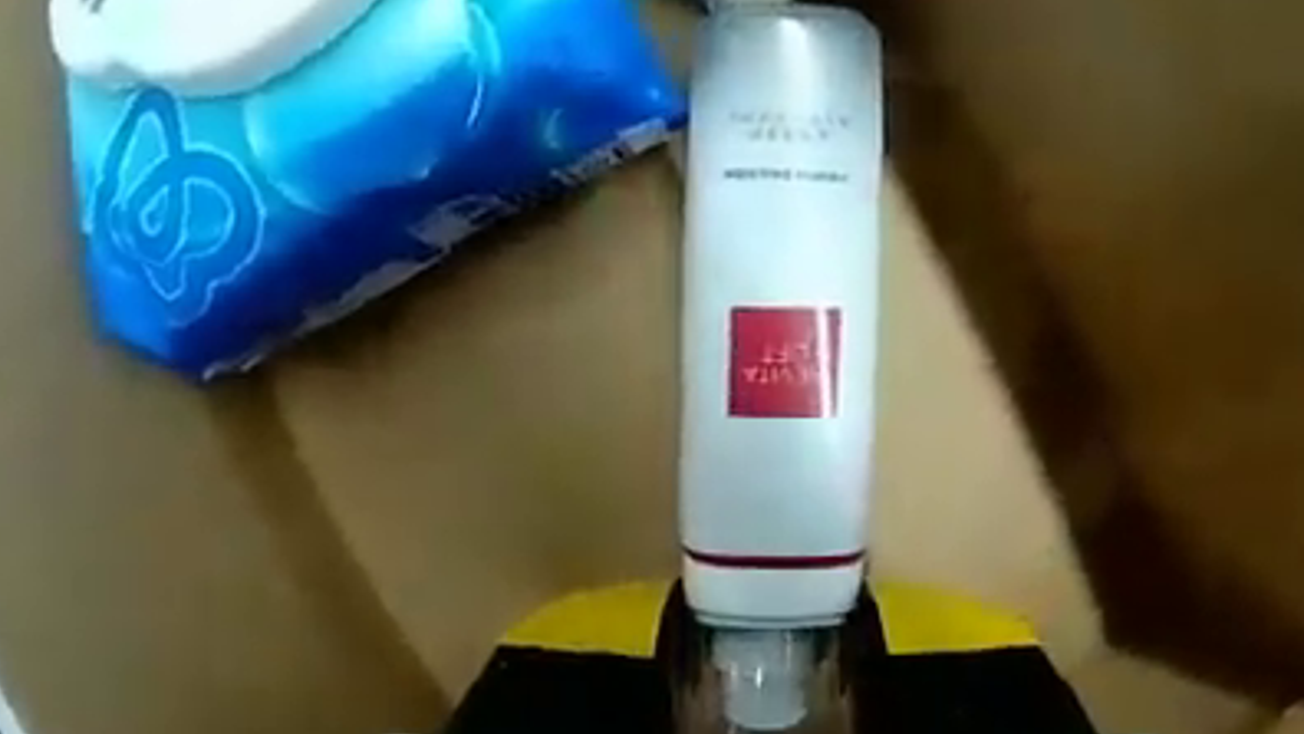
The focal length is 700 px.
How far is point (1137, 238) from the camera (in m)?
0.09
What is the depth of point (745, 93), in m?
0.10
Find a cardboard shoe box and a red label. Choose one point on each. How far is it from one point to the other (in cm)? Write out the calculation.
Cardboard shoe box: pixel (1223, 376), depth: about 7.7 cm
Red label: pixel (782, 343), depth: about 9.6 cm
Difference in the image plane: about 5.9 cm
Depth difference = 9.6 - 7.7 = 1.9 cm
Distance = sqrt(difference in the image plane^2 + depth difference^2) = sqrt(5.9^2 + 1.9^2) = 6.2 cm
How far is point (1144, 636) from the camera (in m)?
0.12
